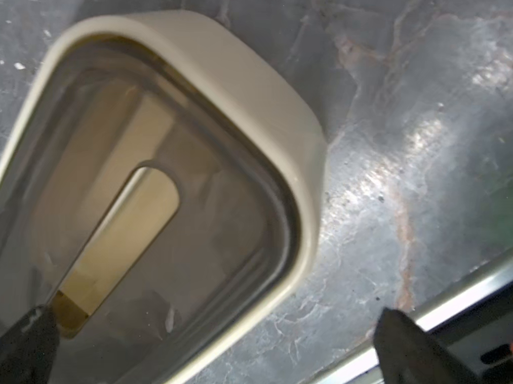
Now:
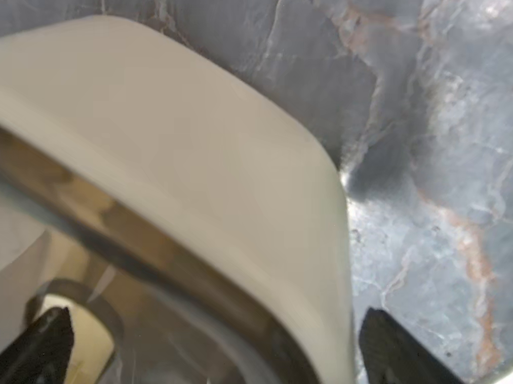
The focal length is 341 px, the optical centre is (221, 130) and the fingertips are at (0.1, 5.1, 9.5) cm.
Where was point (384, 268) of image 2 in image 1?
[343, 224]
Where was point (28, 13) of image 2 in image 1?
out of view
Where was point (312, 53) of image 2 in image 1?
[319, 63]
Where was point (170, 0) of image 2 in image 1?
[231, 9]
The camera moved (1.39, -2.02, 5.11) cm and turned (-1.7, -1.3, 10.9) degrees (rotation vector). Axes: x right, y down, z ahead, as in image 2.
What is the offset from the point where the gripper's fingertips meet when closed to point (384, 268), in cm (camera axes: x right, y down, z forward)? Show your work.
Same point in image 1: (343, 224)
Lens distortion: small
Without the rotation = (343, 224) rotated by (1.7, 1.3, -10.9) degrees = (366, 189)
Shift in y = 189 - 268 = -79 px
Pixels from centre = 189 - 130 = 59 px
Depth = (focal length × move down - pixels from centre × move ahead) / shift = (341 × (-2.02) - 59 × 5.11) / (-79) = (-688.82 - 301.49) / (-79) = -990.31 / (-79) = 12.5 cm
Right of the camera ≈ 6.0 cm
Down from the camera ≈ 4.7 cm
Offset = (right, down, depth) - fingertips = (6.0, 4.7, 12.5) - (0.1, 5.1, 9.5) = (5.9, -0.4, 3.0) cm
Is that point where the fingertips would close? no
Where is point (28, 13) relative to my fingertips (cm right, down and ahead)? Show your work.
Same point in image 1: out of view, so can't triangulate
Depth by eye ≈ 12.7 cm
Right of the camera ≈ -7.2 cm
Down from the camera ≈ -4.1 cm
Offset = (right, down, depth) - fingertips = (-7.2, -4.1, 12.7) - (0.1, 5.1, 9.5) = (-7.3, -9.2, 3.2) cm
Is that point where the fingertips would close? no
